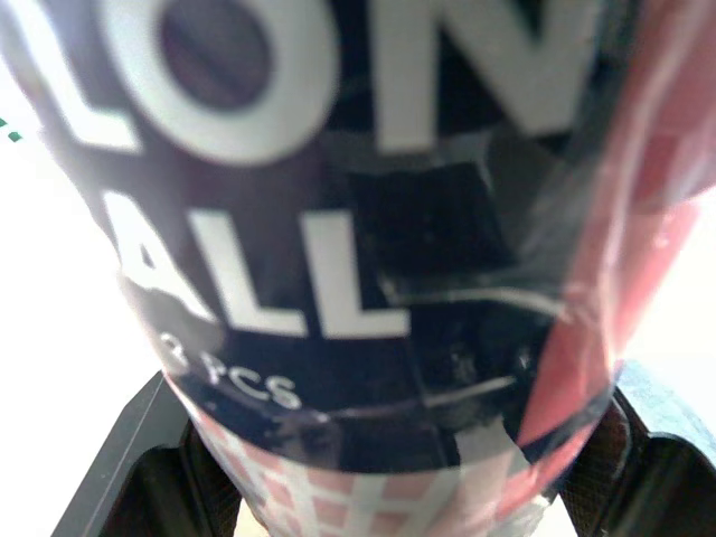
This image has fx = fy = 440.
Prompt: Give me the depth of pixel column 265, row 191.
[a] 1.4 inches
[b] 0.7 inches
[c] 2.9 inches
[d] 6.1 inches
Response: [a]

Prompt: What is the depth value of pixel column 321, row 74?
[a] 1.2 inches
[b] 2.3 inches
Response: [a]

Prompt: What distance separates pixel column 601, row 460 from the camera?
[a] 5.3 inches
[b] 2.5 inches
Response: [b]

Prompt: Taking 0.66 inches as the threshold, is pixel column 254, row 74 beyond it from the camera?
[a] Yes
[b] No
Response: [a]

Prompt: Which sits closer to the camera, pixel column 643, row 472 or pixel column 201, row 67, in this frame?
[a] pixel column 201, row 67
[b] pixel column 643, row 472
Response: [a]

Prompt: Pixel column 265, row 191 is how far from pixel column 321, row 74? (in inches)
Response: 0.4 inches

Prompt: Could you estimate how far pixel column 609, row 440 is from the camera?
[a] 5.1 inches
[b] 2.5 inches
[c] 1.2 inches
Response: [b]

